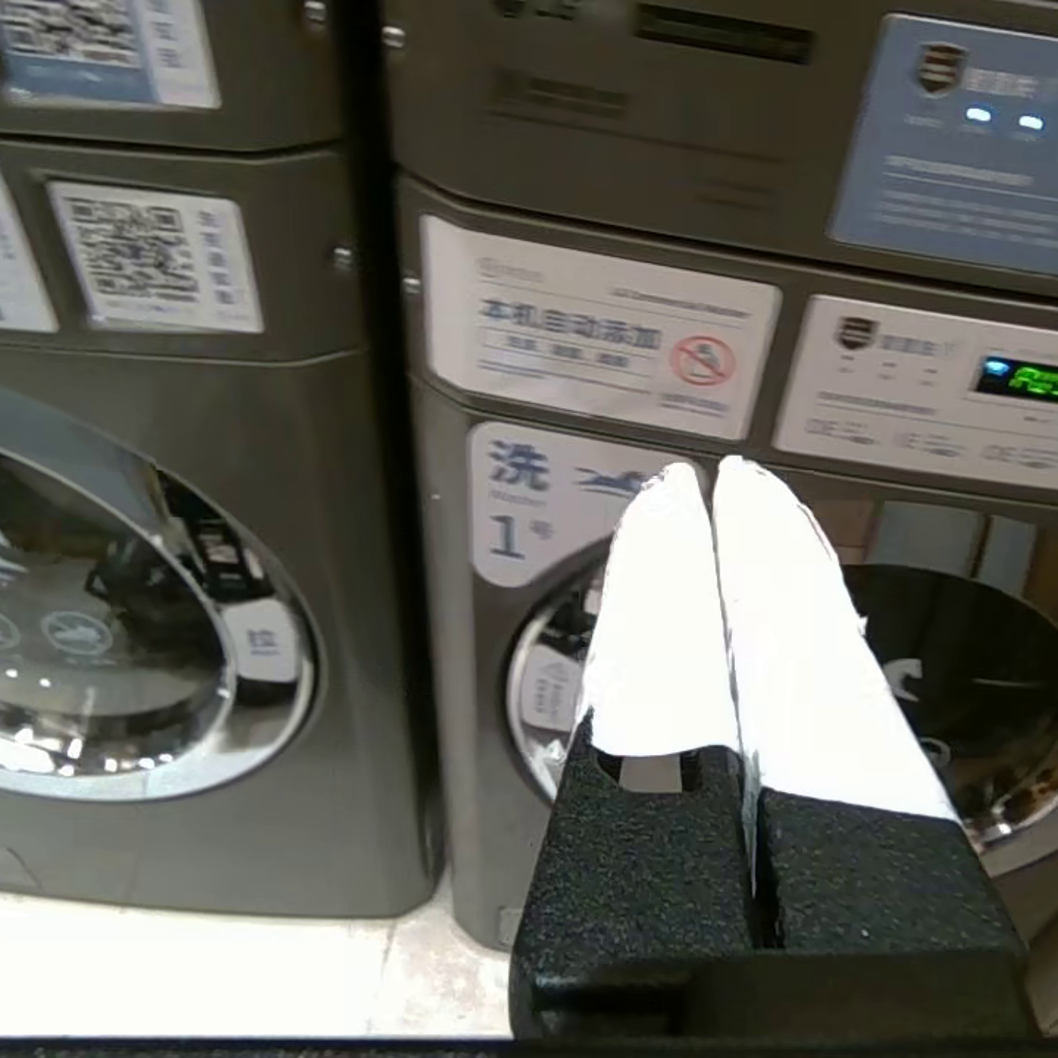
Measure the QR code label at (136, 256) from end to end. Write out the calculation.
True size ≈ 10.1 cm
Edge pixels: (70, 253), (249, 263)
Size in pixels = √((249 − 70)² + (263 − 253)²) = 179 px
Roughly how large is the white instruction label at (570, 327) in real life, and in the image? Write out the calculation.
True size ≈ 19.0 cm
Edge pixels: (427, 298), (761, 367)
Size in pixels = √((761 − 427)² + (367 − 298)²) = 341 px
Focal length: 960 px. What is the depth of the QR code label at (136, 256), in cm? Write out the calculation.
Depth = focal length × true size / size in pixels = 960 × 10.1 / 179 = 54.2 cm
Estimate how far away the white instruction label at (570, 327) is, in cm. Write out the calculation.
Depth = focal length × true size / size in pixels = 960 × 19.0 / 341 = 53.5 cm
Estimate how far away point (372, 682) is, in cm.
84.9
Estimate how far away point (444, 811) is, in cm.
101.6
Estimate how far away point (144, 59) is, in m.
0.46
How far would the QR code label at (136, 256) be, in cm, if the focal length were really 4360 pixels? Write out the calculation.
Depth = focal length × true size / size in pixels = 4360 × 10.1 / 179 = 246.0 cm
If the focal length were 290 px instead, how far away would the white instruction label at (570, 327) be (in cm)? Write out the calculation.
Depth = focal length × true size / size in pixels = 290 × 19.0 / 341 = 16.2 cm
